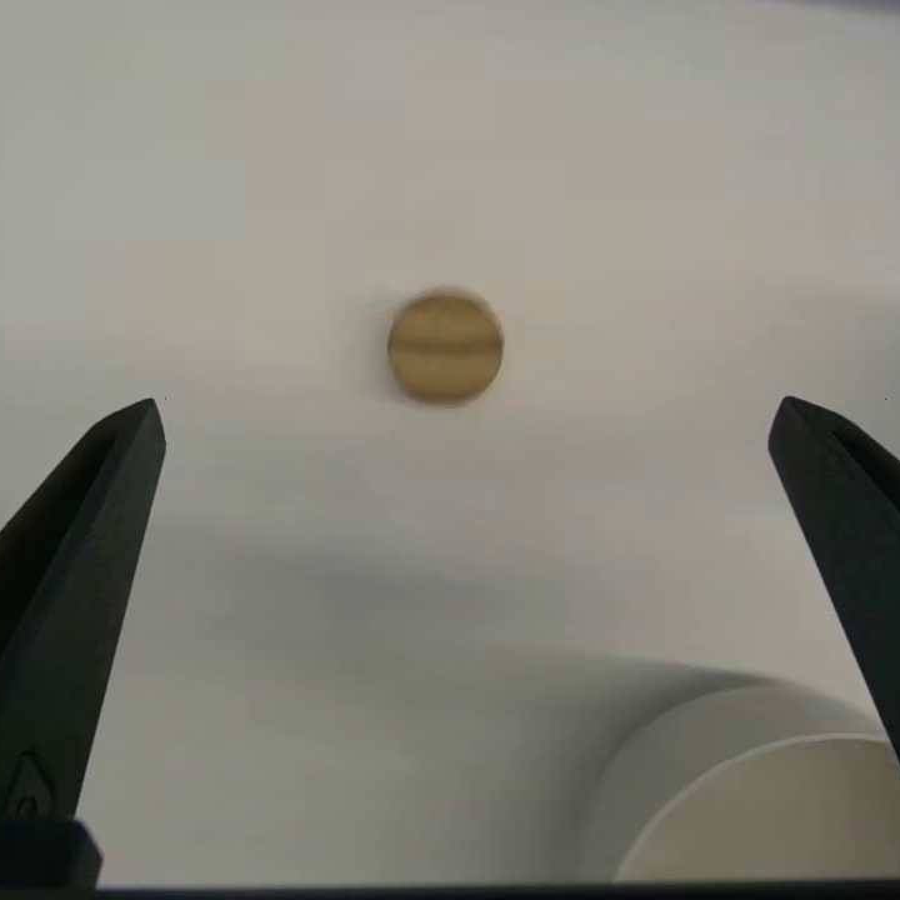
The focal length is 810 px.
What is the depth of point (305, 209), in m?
0.251
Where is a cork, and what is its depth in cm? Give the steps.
Location: (446, 341)
Opposite edges: (445, 290), (445, 404)
Apparent size = 404 - 290 = 114 px
Actual size ~ 3.1 cm
Depth = focal length * actual size / apparent size = 810 * 3.1 / 114 = 22.0 cm
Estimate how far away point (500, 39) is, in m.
0.254
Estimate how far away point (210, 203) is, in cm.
25.2
